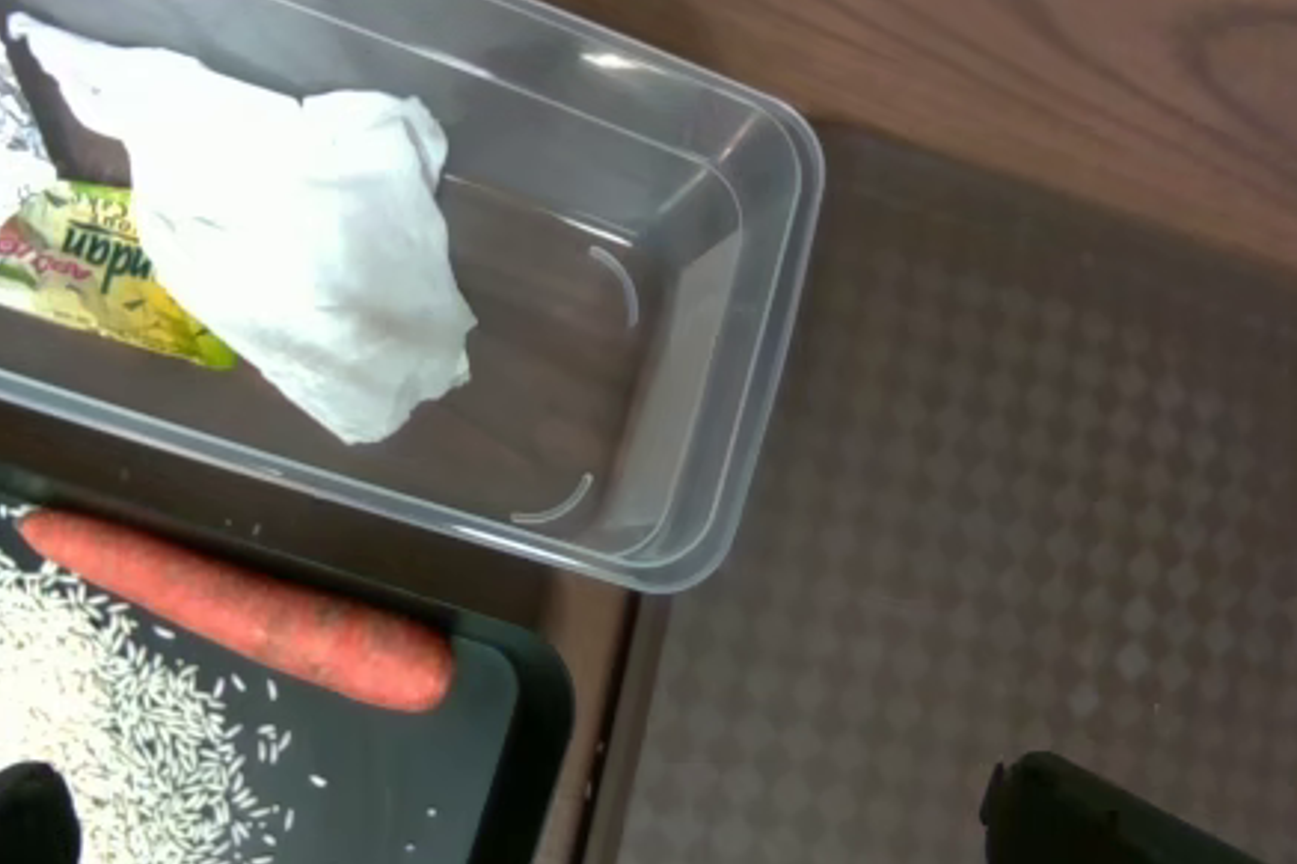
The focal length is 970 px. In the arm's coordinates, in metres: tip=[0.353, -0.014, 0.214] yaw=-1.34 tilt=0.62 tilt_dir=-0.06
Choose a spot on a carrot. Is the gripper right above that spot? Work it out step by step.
Carrot: pixel (345, 645)
Where the gripper would land: (399, 665)
Error right in the picture ~ -0.016 m
Error up in the picture ~ 0.006 m
Picture right, in the arm's axes = (cos(yaw), sin(yaw)) = (cos(-1.34), sin(-1.34)) = (0.229, -0.973)
Picture up, in the arm's axes = (-sin(yaw), cos(yaw)) = (0.973, 0.229)
Move = error right * picture right + error up * picture up = -0.016 * (0.229, -0.973) + 0.006 * (0.973, 0.229) = (0.002, 0.017) m
New position = tip + move = (0.353, -0.014) + (0.002, 0.017) = (0.355, 0.003) m
Length of the move = sqrt(0.002**2 + 0.017**2) = 0.017 m
Lined up (within 0.02 m)? 0.017 < 0.02, so yes
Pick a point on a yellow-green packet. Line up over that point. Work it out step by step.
Yellow-green packet: pixel (69, 274)
Where the gripper would land: (399, 665)
Error right in the picture ~ -0.102 m
Error up in the picture ~ 0.115 m
Picture right, in the arm's axes = (cos(yaw), sin(yaw)) = (cos(-1.34), sin(-1.34)) = (0.229, -0.973)
Picture up, in the arm's axes = (-sin(yaw), cos(yaw)) = (0.973, 0.229)
Move = error right * picture right + error up * picture up = -0.102 * (0.229, -0.973) + 0.115 * (0.973, 0.229) = (0.089, 0.126) m
New position = tip + move = (0.353, -0.014) + (0.089, 0.126) = (0.442, 0.112) m
Length of the move = sqrt(0.089**2 + 0.126**2) = 0.154 m
Already lined up (within 0.02 m)? 0.154 >= 0.02, so no
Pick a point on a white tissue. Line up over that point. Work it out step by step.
White tissue: pixel (295, 239)
Where the gripper would land: (399, 665)
Error right in the picture ~ -0.036 m
Error up in the picture ~ 0.127 m
Picture right, in the arm's axes = (cos(yaw), sin(yaw)) = (cos(-1.34), sin(-1.34)) = (0.229, -0.973)
Picture up, in the arm's axes = (-sin(yaw), cos(yaw)) = (0.973, 0.229)
Move = error right * picture right + error up * picture up = -0.036 * (0.229, -0.973) + 0.127 * (0.973, 0.229) = (0.115, 0.064) m
New position = tip + move = (0.353, -0.014) + (0.115, 0.064) = (0.468, 0.050) m
Length of the move = sqrt(0.115**2 + 0.064**2) = 0.132 m
Already lined up (within 0.02 m)? 0.132 >= 0.02, so no
